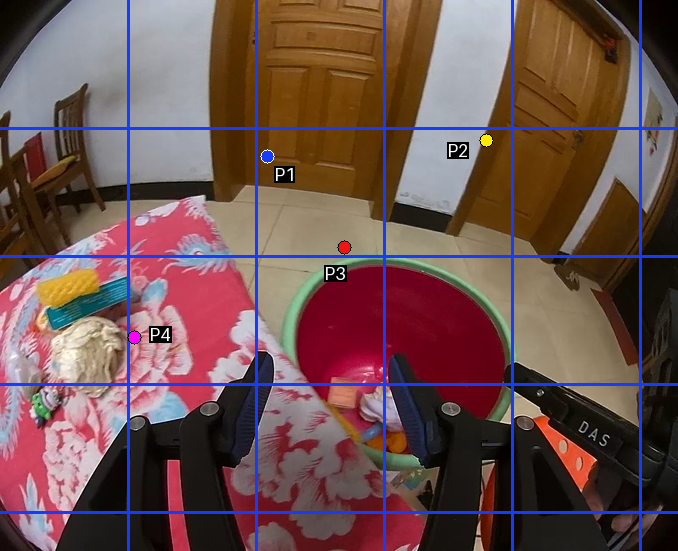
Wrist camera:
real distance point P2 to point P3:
92.2 centimetres
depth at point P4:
17.9 centimetres
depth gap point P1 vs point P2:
37.3 centimetres
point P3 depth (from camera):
119.1 centimetres
